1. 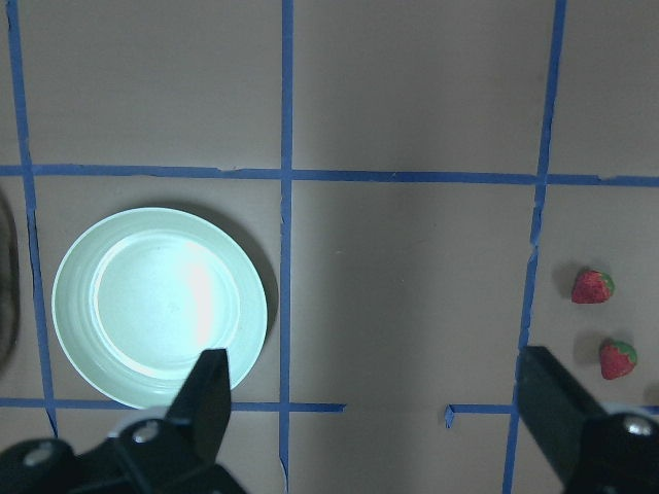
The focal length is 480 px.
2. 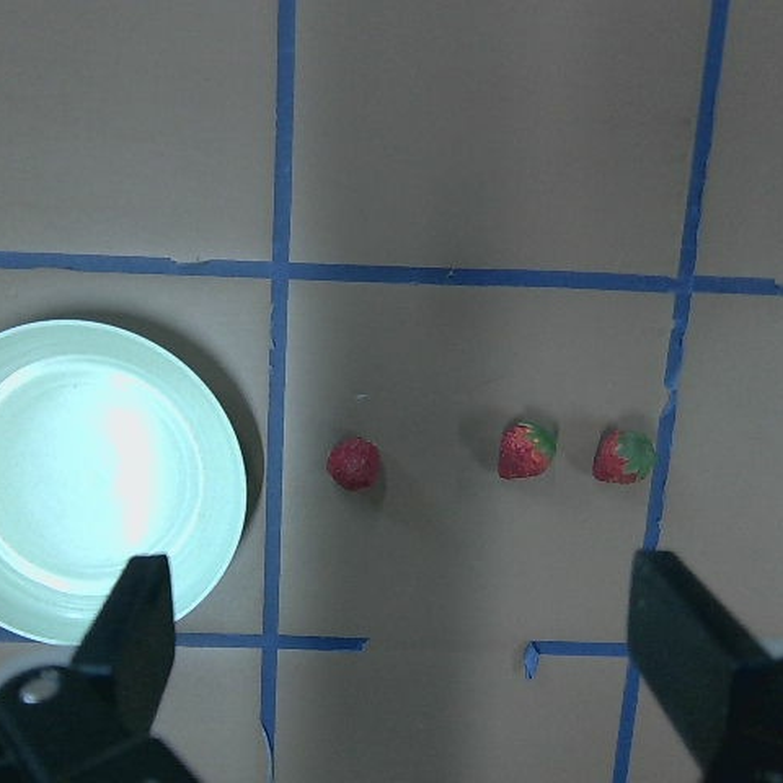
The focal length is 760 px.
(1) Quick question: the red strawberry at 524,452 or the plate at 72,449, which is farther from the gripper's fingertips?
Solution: the plate
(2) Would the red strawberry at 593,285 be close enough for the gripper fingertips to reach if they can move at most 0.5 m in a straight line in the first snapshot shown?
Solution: yes
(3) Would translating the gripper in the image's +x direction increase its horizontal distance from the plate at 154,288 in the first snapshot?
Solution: yes
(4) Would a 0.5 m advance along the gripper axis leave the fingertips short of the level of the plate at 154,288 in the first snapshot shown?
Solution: no
